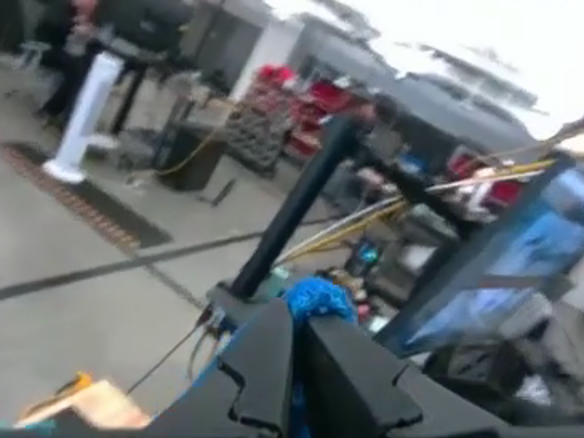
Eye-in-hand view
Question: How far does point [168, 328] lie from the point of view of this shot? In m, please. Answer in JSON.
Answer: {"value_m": 2.719}

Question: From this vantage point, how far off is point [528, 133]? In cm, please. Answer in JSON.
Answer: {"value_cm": 509.6}

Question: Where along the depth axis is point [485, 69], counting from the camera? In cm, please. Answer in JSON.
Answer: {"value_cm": 511.2}

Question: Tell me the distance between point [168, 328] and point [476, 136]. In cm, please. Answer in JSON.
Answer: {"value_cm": 375.6}

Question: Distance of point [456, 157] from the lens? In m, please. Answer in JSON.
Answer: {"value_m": 5.246}

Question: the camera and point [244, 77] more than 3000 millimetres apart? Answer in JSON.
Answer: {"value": true}

